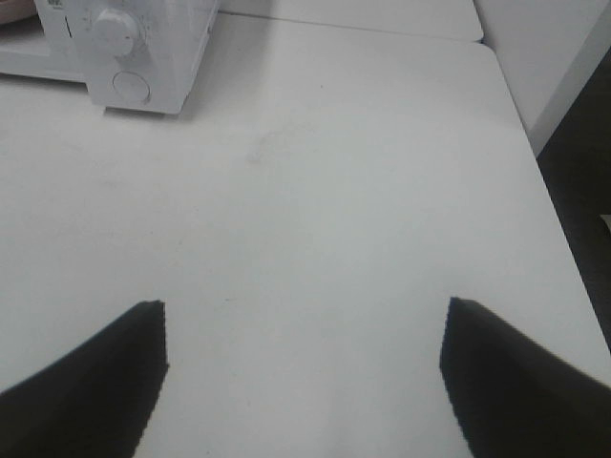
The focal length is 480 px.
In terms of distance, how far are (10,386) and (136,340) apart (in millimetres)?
308

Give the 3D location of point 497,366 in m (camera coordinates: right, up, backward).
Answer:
(0.037, -0.030, -0.093)

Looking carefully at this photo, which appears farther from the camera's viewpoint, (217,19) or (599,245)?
(599,245)

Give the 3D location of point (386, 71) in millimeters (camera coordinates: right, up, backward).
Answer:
(105, 182, -624)

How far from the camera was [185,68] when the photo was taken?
505mm

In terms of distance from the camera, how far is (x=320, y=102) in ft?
1.867

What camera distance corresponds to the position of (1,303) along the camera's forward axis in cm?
37.4

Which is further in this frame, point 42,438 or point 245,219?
point 245,219

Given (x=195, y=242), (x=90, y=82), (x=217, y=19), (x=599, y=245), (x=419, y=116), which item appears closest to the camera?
(x=195, y=242)

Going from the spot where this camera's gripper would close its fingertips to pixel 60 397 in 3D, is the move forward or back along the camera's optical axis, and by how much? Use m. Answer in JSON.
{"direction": "back", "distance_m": 0.046}

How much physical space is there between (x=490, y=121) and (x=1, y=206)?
526mm

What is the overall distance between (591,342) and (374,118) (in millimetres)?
312

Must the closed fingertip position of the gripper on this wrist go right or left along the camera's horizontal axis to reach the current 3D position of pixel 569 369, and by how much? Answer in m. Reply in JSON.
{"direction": "right", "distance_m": 0.047}

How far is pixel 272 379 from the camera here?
355 millimetres

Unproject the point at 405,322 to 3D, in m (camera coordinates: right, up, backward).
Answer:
(0.082, -0.092, -0.394)

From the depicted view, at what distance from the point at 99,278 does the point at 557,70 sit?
50.8 cm

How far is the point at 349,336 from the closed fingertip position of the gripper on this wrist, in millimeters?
273

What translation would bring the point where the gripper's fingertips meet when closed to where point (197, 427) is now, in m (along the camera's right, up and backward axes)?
(-0.075, -0.118, -0.210)

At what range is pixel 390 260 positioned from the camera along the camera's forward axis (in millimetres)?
433

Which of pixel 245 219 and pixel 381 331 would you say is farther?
pixel 245 219

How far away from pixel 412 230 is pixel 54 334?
0.316 meters

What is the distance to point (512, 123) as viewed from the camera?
0.579m

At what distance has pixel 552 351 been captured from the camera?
0.389m

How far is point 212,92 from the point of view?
562 mm

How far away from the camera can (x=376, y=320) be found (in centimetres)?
39.3

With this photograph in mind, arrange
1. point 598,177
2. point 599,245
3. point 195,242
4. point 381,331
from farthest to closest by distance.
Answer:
point 598,177
point 599,245
point 195,242
point 381,331

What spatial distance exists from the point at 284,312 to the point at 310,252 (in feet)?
0.211
